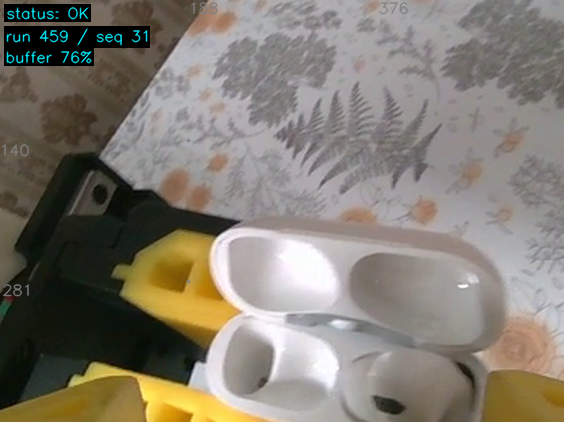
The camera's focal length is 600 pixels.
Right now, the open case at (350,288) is 2.7cm from the gripper tips.
